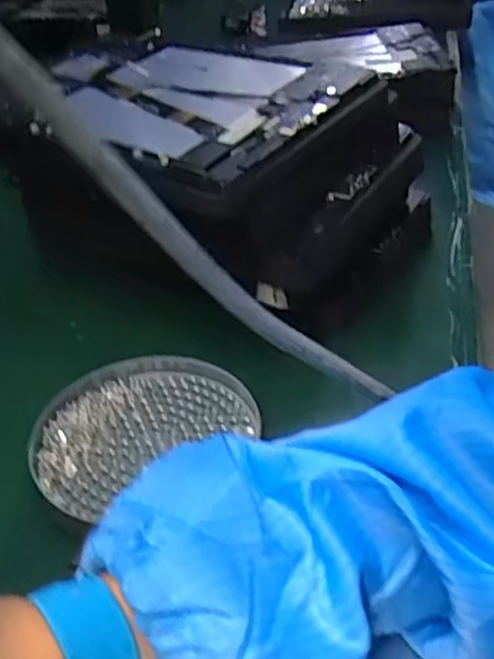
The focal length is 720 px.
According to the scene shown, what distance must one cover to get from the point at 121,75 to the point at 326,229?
187 mm

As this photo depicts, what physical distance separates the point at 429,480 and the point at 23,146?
0.356 meters

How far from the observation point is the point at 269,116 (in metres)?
0.414

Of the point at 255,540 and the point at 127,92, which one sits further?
the point at 127,92

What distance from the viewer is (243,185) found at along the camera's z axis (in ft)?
1.222

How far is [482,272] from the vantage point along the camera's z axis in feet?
4.663

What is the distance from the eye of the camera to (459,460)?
0.800 feet

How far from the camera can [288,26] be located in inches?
36.37

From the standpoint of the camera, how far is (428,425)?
9.59 inches

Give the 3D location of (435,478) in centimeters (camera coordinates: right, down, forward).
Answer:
(6.1, 4.8, 22.7)

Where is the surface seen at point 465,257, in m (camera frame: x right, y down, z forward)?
(0.154, -0.051, 0.505)

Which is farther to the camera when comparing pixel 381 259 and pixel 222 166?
pixel 381 259

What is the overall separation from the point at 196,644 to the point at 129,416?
0.673 feet

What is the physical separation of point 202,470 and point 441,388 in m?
0.092

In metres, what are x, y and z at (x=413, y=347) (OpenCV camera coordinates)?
(0.104, 0.011, 0.443)

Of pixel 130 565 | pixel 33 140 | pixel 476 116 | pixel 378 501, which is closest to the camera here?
pixel 130 565

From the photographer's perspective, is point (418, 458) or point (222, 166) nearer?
point (418, 458)

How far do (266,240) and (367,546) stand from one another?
20.4 cm

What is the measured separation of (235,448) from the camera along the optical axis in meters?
0.253

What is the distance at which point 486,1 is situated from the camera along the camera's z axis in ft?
3.559

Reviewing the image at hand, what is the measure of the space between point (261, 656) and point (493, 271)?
4.344ft

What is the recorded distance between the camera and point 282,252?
0.398 meters

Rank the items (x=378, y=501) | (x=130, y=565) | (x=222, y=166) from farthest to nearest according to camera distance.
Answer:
(x=222, y=166), (x=378, y=501), (x=130, y=565)
